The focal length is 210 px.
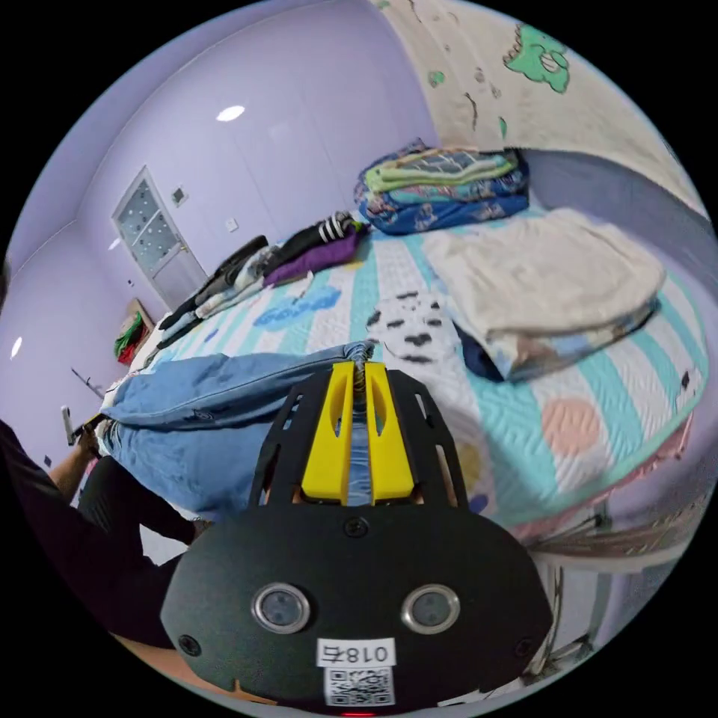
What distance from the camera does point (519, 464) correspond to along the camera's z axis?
5.13 inches

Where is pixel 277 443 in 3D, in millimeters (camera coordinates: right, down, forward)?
(-32, 29, 71)

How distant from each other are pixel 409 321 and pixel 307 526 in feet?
0.95

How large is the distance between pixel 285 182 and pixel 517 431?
1.61 metres

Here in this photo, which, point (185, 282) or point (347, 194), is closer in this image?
point (347, 194)

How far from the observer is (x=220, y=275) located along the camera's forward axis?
23.52 inches

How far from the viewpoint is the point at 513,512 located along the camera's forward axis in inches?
4.61

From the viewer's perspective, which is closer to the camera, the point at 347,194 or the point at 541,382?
the point at 541,382

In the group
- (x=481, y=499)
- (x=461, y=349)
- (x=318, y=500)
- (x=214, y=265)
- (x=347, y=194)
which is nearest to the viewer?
(x=318, y=500)

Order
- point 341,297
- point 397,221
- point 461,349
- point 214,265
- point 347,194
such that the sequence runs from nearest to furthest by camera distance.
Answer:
1. point 461,349
2. point 341,297
3. point 397,221
4. point 347,194
5. point 214,265

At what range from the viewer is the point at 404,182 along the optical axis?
450 mm

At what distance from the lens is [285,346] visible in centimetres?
34.6

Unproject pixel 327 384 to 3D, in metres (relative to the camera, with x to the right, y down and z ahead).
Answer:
(-0.017, 0.009, 0.100)

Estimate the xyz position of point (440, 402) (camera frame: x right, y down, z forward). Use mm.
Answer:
(72, 33, 187)

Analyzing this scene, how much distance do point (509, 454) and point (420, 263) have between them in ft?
1.29

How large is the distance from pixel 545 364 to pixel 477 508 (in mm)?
140

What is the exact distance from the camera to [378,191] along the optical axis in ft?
1.58

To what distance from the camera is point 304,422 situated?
80 millimetres

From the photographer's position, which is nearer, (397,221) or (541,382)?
(541,382)

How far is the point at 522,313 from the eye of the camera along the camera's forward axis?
0.16 m

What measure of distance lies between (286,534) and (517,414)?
0.19 meters

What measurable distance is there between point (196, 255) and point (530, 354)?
211.4cm

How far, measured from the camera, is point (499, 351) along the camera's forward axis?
0.15 m
